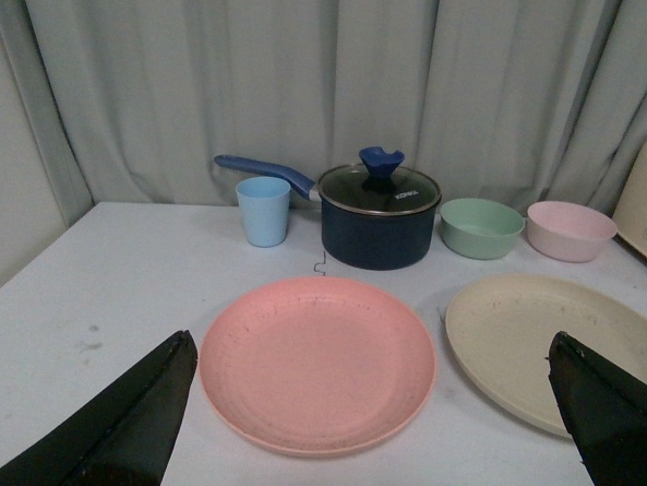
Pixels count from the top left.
**Question:** how far away is the pink plate at pixel (318, 363) from the camera in this shot
No need to be exact. Use a full sentence.
**Answer:** The pink plate at pixel (318, 363) appears at a camera distance of 437 millimetres.

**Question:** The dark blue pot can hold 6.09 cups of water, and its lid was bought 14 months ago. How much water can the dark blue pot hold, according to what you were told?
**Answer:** The dark blue pot can hold 6.09 cups of water.

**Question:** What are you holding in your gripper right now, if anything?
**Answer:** Nothing.

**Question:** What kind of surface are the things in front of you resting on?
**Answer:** They are on a white tabletop.

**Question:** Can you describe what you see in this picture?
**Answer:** I see a pink plate, a beige plate, a light blue cup, a dark blue pot with a glass lid, and green and pink bowls on a white surface in front of grey curtains, with my two black gripper fingers at the edges.

